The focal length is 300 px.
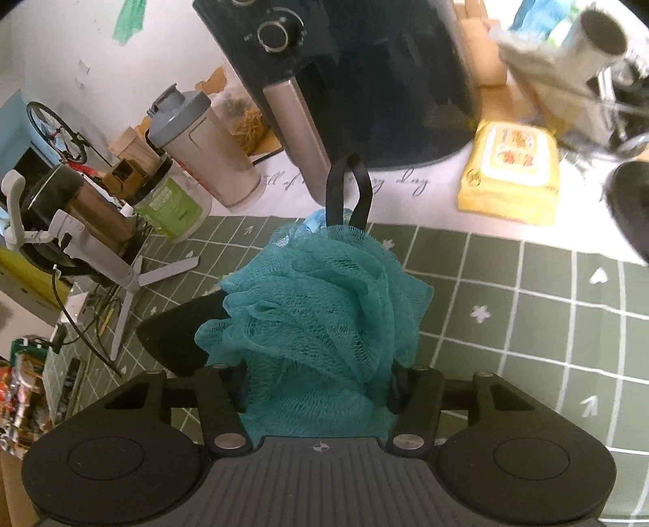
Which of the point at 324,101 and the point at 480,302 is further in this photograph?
the point at 324,101

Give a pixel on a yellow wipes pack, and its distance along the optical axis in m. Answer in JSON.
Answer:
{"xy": [510, 173], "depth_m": 0.203}

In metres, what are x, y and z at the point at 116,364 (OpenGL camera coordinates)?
(-0.304, -0.122, -0.369)

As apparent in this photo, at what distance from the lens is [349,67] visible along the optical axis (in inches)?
8.46

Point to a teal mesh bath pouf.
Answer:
[320, 309]

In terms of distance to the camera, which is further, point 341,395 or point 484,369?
point 484,369

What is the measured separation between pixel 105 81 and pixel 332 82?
4.677ft

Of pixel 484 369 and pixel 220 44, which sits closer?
pixel 484 369

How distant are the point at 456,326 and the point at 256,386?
15.2cm

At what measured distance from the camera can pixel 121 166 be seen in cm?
34.3

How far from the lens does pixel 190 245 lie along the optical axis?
436 mm

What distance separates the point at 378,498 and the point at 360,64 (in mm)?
282

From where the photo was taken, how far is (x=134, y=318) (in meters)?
0.404

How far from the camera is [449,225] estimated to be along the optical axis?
249mm

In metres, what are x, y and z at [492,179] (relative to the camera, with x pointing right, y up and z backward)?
(0.141, 0.084, -0.210)

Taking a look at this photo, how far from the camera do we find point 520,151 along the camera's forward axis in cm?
21.1

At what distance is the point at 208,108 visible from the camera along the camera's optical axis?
31.1cm

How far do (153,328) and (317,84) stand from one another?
25.1cm

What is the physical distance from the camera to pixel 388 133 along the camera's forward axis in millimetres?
269
